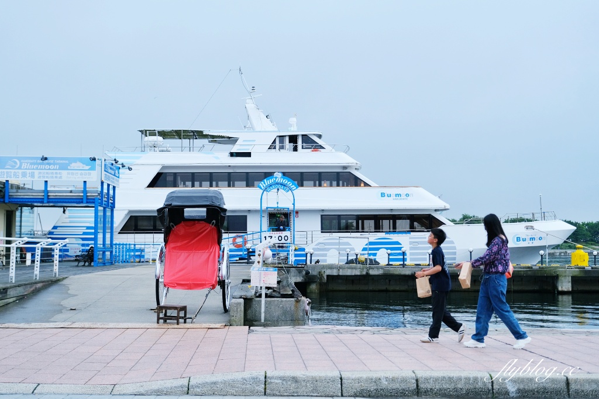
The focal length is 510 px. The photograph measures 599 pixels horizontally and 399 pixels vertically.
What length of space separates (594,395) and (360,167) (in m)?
20.6

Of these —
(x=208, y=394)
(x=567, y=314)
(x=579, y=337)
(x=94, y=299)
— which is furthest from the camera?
(x=567, y=314)

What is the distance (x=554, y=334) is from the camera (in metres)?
6.67

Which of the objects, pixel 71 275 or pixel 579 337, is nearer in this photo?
pixel 579 337

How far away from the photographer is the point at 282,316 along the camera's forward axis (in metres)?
7.50

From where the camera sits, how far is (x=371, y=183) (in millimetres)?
23922

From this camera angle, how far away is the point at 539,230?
67.2 ft

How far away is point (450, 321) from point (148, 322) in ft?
13.7

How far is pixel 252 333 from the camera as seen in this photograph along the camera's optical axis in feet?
21.0

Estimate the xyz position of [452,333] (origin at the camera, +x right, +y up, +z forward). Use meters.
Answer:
(2.08, -1.82, 6.88)

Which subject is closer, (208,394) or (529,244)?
(208,394)

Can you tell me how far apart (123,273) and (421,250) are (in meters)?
11.9

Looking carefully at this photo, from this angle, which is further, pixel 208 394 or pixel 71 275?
pixel 71 275

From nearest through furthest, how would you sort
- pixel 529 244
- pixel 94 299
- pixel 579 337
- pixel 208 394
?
pixel 208 394 → pixel 579 337 → pixel 94 299 → pixel 529 244

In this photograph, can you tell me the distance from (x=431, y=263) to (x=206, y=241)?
3.59 m

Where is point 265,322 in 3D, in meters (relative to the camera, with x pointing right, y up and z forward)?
(-0.50, -1.81, 7.43)

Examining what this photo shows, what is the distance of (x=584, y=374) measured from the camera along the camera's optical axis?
14.7ft

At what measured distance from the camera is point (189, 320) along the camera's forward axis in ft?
24.3

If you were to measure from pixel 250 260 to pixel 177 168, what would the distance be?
5795 mm

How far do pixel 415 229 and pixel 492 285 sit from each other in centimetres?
1760

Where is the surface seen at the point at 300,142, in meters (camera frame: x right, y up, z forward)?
(0.04, 2.81, 24.97)

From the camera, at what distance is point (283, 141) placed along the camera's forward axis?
82.8ft

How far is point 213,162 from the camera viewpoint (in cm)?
2381
